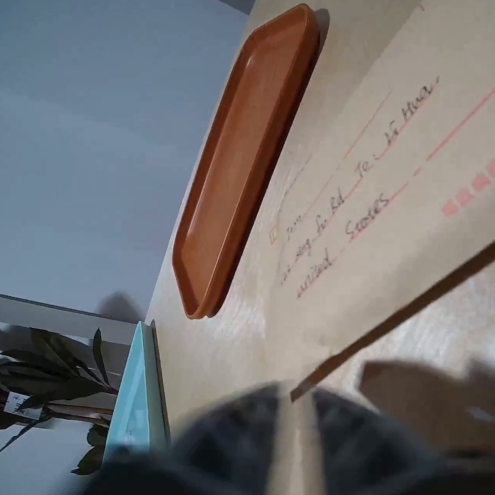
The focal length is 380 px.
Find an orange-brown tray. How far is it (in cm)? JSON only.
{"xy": [268, 80], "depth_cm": 29.4}
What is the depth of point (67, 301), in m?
1.522
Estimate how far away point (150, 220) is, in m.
1.521
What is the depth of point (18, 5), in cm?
92.8
